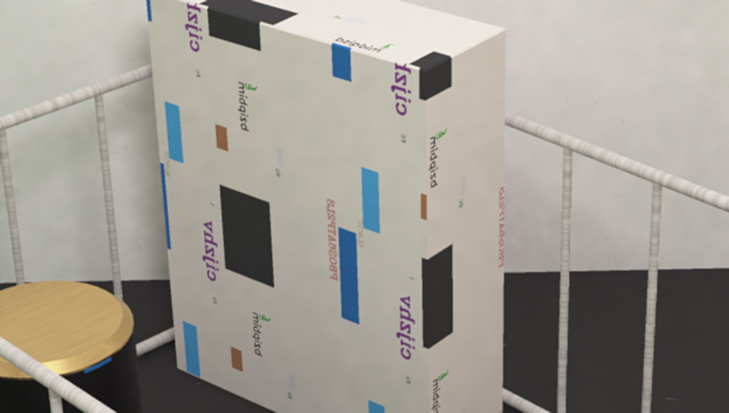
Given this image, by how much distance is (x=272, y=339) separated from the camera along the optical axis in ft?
2.845

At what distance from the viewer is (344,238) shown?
0.809m

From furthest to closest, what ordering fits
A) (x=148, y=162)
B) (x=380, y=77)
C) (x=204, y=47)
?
(x=148, y=162), (x=204, y=47), (x=380, y=77)

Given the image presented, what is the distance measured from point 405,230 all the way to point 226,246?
11.5 cm

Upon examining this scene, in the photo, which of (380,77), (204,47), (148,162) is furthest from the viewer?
(148,162)

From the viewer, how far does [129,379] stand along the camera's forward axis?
75.2 centimetres

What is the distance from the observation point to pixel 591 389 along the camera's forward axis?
898 millimetres

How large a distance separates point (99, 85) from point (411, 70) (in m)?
0.182

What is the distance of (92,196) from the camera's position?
0.983 metres

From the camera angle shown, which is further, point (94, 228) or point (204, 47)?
point (94, 228)

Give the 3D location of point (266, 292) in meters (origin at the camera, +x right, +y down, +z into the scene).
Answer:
(-0.045, 0.040, 0.857)

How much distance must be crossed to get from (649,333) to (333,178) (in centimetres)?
15.1

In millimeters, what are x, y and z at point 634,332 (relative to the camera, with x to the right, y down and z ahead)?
(137, 64, 944)

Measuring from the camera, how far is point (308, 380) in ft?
2.826

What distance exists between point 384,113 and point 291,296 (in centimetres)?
12.1

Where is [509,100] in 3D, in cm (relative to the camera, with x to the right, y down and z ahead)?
(7.5, -5.5, 95.6)

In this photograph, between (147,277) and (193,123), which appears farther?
(147,277)

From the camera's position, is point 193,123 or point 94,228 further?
point 94,228

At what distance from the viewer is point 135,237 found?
994 mm

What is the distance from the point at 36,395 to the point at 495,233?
217 millimetres

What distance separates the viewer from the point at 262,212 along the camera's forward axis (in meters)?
0.838

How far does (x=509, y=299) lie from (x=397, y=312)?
0.598 ft

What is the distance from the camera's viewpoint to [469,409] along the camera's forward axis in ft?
2.765
